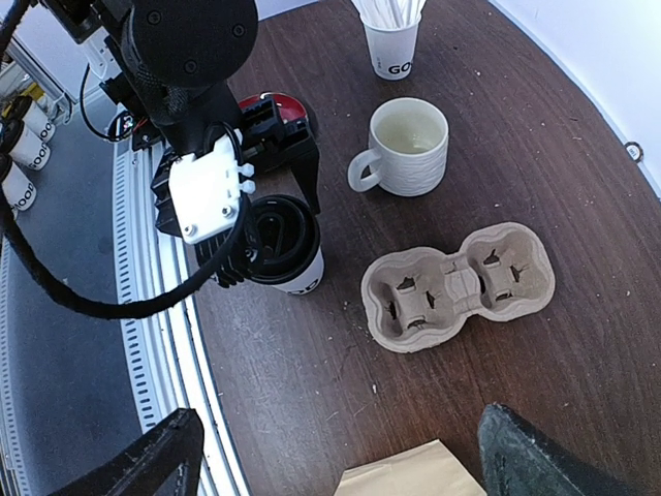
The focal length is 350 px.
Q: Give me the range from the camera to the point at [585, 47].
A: 44.4 centimeters
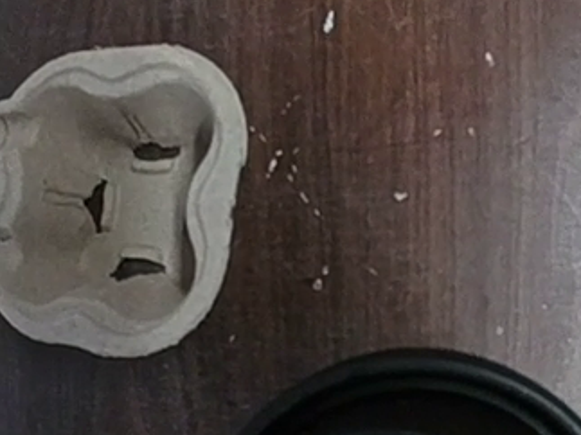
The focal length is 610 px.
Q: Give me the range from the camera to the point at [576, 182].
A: 20.5 centimeters
